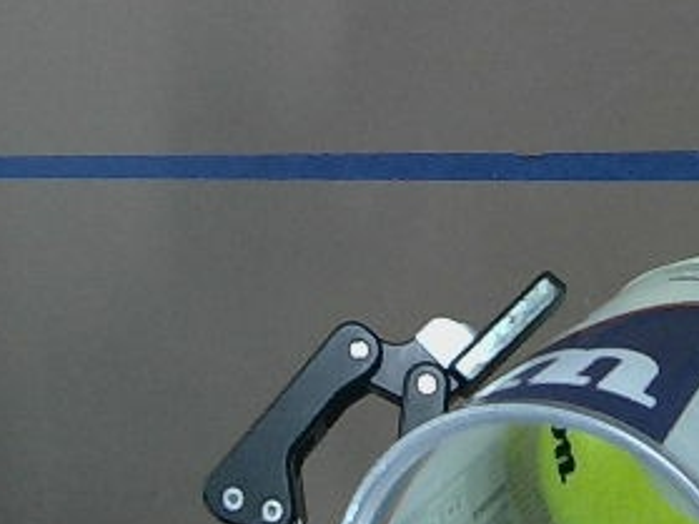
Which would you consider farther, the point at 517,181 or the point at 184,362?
the point at 184,362

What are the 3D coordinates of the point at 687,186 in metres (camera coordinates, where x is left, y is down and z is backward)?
(-0.112, -0.025, -0.382)

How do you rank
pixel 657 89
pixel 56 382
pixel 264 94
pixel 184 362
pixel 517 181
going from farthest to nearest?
pixel 56 382
pixel 184 362
pixel 264 94
pixel 517 181
pixel 657 89

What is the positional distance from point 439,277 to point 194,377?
119 millimetres

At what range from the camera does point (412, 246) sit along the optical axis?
430 mm

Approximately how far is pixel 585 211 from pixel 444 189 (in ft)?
0.171

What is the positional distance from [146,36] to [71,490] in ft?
0.662

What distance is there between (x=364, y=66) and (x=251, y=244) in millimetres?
86

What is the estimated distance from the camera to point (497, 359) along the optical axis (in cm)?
30.2

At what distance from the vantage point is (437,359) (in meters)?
0.298

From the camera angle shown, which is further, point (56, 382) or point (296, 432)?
point (56, 382)

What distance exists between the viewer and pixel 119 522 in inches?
20.10

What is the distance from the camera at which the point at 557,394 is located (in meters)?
0.222

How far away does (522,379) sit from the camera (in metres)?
0.233

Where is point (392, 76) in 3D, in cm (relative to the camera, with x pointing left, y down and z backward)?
(-1.6, -6.9, -42.4)

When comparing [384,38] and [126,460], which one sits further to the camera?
[126,460]

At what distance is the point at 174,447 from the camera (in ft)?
1.614

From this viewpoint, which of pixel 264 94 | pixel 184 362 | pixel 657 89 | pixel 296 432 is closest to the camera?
pixel 296 432

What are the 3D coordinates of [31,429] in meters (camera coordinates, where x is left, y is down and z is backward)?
(0.141, 0.074, -0.527)

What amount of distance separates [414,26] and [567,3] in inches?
2.27

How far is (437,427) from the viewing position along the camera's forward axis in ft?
0.733

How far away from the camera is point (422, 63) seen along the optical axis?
0.418 metres
